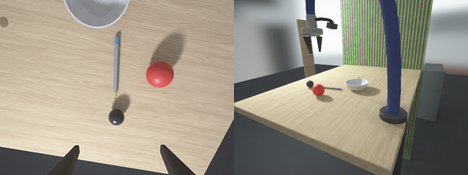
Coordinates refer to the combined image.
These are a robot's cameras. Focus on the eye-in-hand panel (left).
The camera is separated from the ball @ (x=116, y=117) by 285 mm.
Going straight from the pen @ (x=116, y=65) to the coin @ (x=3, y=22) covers 254 mm.
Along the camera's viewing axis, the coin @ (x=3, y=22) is 262 mm out.
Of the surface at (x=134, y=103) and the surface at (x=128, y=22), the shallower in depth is the surface at (x=128, y=22).
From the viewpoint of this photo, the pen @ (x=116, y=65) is 277 mm away.
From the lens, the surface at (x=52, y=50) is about 280 mm away.
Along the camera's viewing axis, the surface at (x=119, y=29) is 266 mm out.
